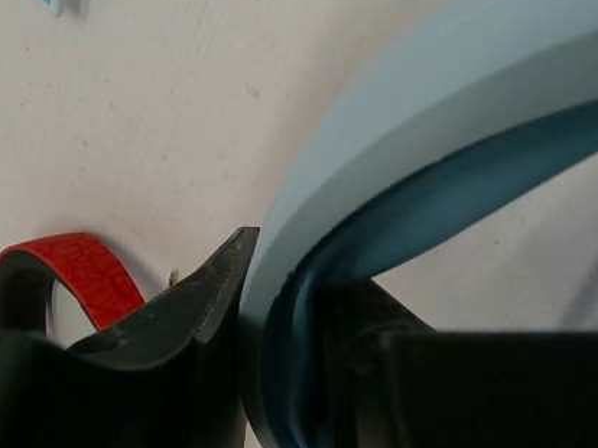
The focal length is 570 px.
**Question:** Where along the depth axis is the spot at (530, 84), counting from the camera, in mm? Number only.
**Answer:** 65

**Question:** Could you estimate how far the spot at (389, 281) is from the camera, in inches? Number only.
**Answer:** 9.4

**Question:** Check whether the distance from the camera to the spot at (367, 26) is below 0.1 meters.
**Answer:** No.

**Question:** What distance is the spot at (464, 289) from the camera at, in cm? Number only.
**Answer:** 22.1

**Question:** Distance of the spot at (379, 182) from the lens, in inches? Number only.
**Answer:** 3.1

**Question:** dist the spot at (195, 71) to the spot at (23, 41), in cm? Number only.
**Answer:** 13.5

